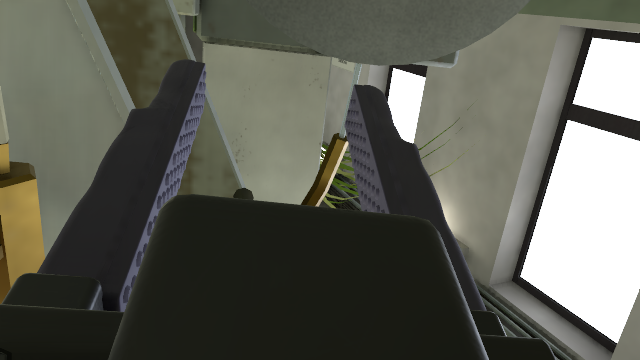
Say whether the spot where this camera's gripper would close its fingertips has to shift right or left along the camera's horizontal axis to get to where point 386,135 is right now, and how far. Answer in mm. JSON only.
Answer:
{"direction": "right", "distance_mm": 34}

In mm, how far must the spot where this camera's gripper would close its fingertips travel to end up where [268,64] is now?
549

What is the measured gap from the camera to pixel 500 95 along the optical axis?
308.3cm

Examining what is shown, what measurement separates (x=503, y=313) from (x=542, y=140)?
1.168 m

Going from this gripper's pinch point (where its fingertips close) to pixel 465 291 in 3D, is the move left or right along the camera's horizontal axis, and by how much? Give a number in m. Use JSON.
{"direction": "right", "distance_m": 0.043}

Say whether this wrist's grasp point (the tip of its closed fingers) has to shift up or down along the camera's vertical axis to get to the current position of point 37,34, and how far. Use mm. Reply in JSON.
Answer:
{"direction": "up", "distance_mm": 36}

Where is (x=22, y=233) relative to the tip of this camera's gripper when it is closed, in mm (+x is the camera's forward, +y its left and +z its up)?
(21, 104, -51)

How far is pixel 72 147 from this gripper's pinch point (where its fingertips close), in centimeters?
12.9

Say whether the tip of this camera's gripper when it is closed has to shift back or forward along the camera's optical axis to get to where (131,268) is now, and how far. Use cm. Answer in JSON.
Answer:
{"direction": "back", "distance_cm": 8.3}

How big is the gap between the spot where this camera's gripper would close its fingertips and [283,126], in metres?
0.565

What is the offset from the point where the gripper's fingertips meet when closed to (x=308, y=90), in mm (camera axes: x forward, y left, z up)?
(543, 3, 106)

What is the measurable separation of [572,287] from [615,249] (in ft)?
1.298

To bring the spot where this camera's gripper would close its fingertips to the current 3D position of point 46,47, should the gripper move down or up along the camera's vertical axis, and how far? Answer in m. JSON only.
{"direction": "up", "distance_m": 0.031}

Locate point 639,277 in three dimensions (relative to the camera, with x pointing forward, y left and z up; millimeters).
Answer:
(2572, -1759, -537)

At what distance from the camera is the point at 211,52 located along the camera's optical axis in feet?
2.239

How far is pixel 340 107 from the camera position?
511.4 centimetres

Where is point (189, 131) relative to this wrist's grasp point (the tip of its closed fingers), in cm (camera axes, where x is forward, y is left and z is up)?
(-3.0, 2.3, -1.6)

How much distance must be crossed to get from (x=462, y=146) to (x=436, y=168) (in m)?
0.340

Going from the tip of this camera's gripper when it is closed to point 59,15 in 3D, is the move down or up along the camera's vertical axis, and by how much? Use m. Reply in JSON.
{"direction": "up", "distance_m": 0.044}

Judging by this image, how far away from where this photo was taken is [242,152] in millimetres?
738
